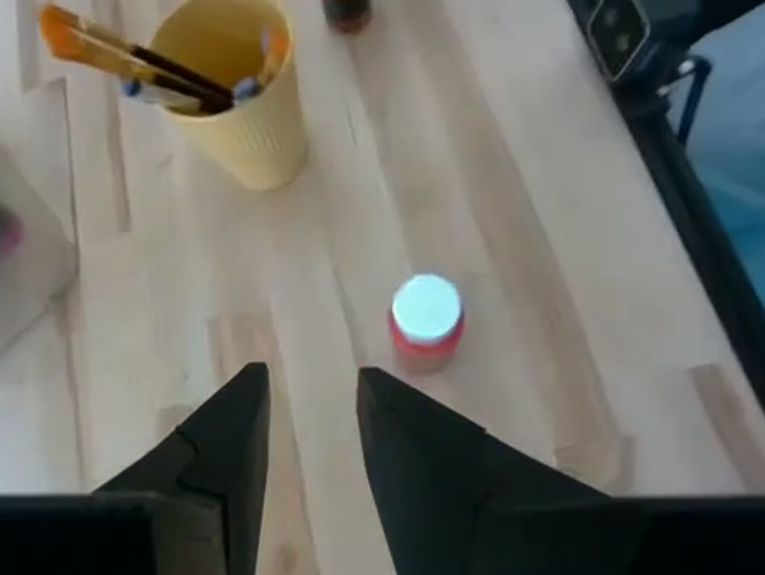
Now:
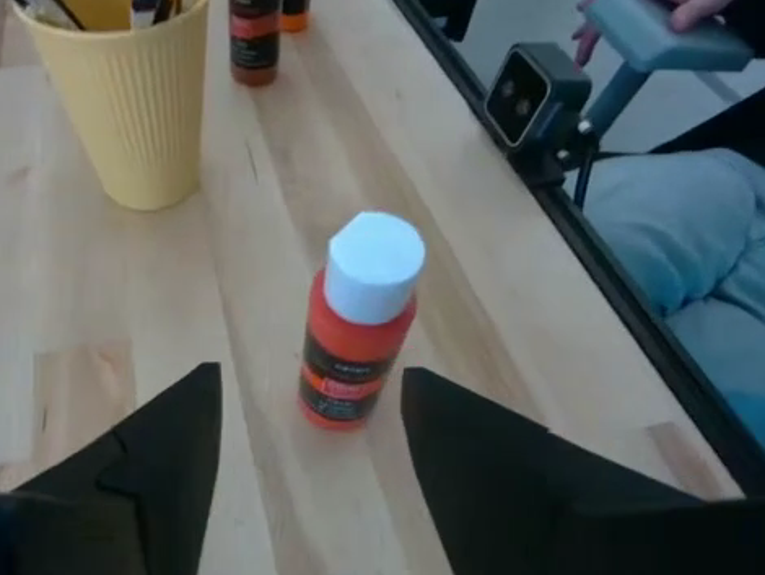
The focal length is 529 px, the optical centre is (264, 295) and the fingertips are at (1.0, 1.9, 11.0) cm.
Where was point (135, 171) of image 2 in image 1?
[257, 166]
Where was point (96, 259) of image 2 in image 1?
[236, 239]
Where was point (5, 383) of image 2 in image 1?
[192, 343]
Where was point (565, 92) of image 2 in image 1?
[666, 30]
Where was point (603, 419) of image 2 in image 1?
[650, 362]
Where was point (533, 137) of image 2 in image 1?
[632, 73]
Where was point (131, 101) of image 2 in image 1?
[245, 140]
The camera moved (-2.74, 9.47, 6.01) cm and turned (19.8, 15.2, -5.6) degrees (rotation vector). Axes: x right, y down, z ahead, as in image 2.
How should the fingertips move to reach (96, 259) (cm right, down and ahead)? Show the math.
Same point in image 1: (236, 239)
Lens distortion: small
Corrected for the turn = (236, 239) rotated by (-19.8, -15.2, 5.6) degrees = (83, 417)
Disparity in y = 417 − 259 = 158 px
Pixels from centre = 417 − 295 = 122 px
Depth = (focal length × move down − pixels from centre × move ahead) / disparity = (529 × 9.47 − 122 × 6.01) / 158 = (5009.63 − 733.22) / 158 = 4276.41 / 158 = 27.1 cm
Right of the camera = (x − centre x) × depth / focal length = (96 − 264) × 27.1 / 529 = -8.6 cm
Down from the camera = (y − centre y) × depth / focal length = (259 − 295) × 27.1 / 529 = -1.8 cm
From the fingertips = (right, down, depth) − fingertips = (-8.6, -1.8, 27.1) − (1.0, 1.9, 11.0) = (-9.6, -3.7, 16.1) cm
Would the fingertips close on that exact spot? no
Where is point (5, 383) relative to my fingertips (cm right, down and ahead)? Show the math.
Same point in image 1: (192, 343)
Lens distortion: small
Corrected for the turn = (192, 343) rotated by (-19.8, -15.2, 5.6) degrees = (8, 538)
Disparity in y = 538 − 383 = 155 px
Pixels from centre = 538 − 295 = 243 px
Depth = (focal length × move down − pixels from centre × move ahead) / disparity = (529 × 9.47 − 243 × 6.01) / 155 = (5009.63 − 1460.43) / 155 = 3549.2 / 155 = 22.9 cm
Right of the camera = (x − centre x) × depth / focal length = (5 − 264) × 22.9 / 529 = -11.2 cm
Down from the camera = (y − centre y) × depth / focal length = (383 − 295) × 22.9 / 529 = 3.8 cm
From the fingertips = (right, down, depth) − fingertips = (-11.2, 3.8, 22.9) − (1.0, 1.9, 11.0) = (-12.2, 1.9, 11.9) cm
Would the fingertips close on that exact spot? no
